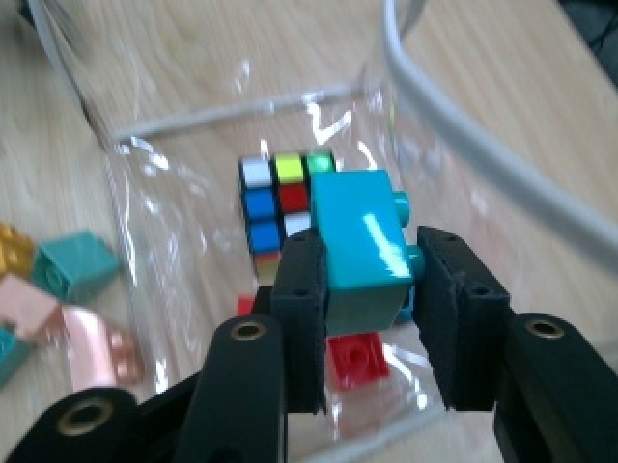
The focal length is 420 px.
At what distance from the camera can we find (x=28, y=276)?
0.804 ft

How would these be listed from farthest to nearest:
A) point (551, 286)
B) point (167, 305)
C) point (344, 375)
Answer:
1. point (551, 286)
2. point (167, 305)
3. point (344, 375)

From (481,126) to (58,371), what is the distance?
1.109ft

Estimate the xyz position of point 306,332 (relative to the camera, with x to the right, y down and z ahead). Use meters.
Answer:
(0.000, 0.016, 0.068)

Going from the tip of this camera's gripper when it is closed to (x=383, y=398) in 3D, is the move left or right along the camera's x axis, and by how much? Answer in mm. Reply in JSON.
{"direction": "right", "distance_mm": 30}

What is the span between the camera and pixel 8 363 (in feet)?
0.765

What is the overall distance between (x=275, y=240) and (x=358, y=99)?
16.0cm

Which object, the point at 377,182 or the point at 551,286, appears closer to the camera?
the point at 377,182

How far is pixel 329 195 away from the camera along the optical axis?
89 mm

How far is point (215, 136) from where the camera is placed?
306mm

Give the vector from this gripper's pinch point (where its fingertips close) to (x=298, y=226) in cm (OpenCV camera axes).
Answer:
(-2.1, -0.9, 11.6)

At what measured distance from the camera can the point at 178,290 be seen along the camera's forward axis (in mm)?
268

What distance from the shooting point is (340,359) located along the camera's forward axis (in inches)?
9.51

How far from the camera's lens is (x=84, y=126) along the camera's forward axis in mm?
300

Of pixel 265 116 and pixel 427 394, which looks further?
pixel 265 116

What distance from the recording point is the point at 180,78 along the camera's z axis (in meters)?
0.322

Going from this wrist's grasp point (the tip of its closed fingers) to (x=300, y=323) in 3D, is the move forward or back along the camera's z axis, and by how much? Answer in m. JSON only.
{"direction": "back", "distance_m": 0.044}

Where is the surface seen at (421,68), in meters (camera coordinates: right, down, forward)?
(0.095, -0.136, 0.345)

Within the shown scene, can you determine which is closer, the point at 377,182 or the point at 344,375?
the point at 377,182

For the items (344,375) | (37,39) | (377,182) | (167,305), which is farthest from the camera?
(37,39)

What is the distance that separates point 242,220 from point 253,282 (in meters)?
0.043

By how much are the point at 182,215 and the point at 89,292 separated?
0.071m

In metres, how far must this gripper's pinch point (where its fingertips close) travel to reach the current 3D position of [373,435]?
0.177

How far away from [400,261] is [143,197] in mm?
241

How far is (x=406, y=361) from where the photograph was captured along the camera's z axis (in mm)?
266

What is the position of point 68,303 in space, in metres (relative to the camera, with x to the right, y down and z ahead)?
(-0.133, 0.040, 0.241)
